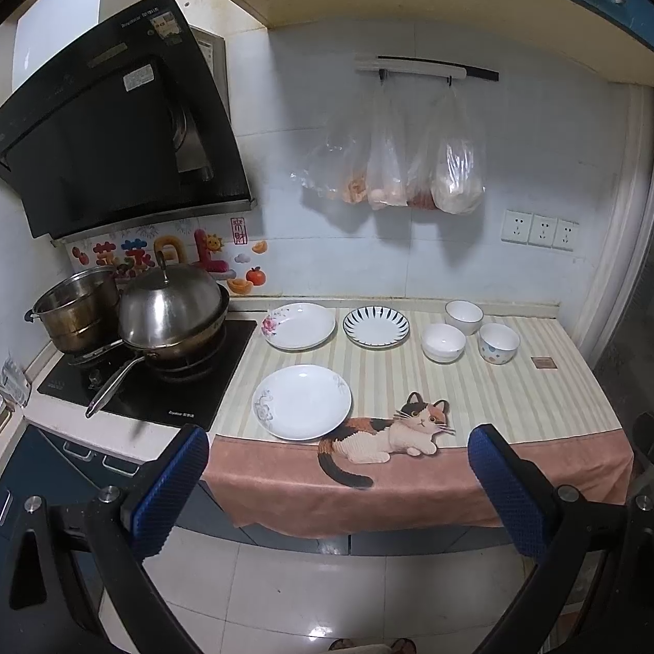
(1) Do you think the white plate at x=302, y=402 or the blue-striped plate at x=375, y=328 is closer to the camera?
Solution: It's the white plate.
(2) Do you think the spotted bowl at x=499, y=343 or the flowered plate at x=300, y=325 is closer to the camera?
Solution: It's the spotted bowl.
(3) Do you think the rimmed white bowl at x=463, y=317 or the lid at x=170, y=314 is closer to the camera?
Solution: It's the lid.
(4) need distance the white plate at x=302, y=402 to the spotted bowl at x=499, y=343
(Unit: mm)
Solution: They're about 508 millimeters apart.
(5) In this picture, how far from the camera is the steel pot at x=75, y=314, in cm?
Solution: Somewhere near 62.8 centimeters.
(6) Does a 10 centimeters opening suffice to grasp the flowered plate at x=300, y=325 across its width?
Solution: Nope.
